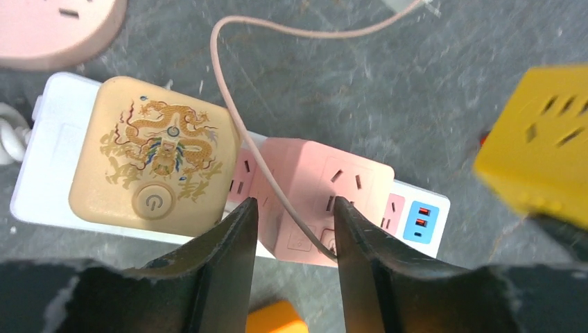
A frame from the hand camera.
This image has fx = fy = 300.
Q: To grab the long white power strip located at [39, 204], should the gripper head right or left in the camera's view?
A: Left.
Q: If the robot kept only the right half of the image, would the pink charger located at [55, 31] still be visible?
A: No.
Q: Tapping the pink charger located at [55, 31] on its left edge sends it which way, toward the centre or away from the centre of the image?
A: Toward the centre.
